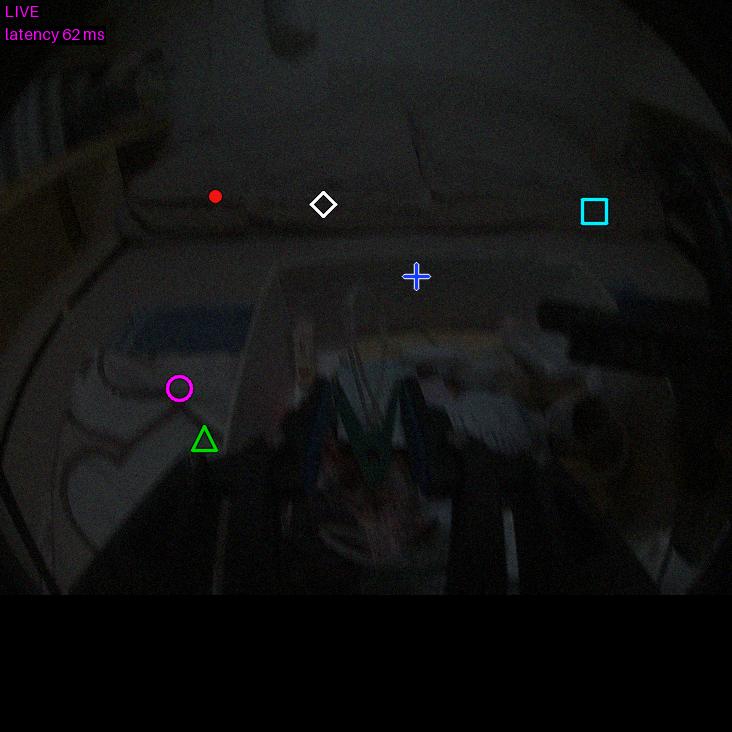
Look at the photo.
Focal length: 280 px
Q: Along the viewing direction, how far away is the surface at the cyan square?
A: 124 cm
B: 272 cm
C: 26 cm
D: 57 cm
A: D: 57 cm
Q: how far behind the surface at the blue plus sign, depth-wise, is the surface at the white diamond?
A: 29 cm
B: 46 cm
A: A: 29 cm
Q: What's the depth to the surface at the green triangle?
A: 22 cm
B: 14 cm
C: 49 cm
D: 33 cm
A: A: 22 cm
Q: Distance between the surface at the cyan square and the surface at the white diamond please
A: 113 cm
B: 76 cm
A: B: 76 cm
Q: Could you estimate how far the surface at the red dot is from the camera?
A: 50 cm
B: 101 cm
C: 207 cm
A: A: 50 cm
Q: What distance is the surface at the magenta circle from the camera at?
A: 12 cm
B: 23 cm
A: B: 23 cm
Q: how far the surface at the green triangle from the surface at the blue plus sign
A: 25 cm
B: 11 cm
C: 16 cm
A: A: 25 cm
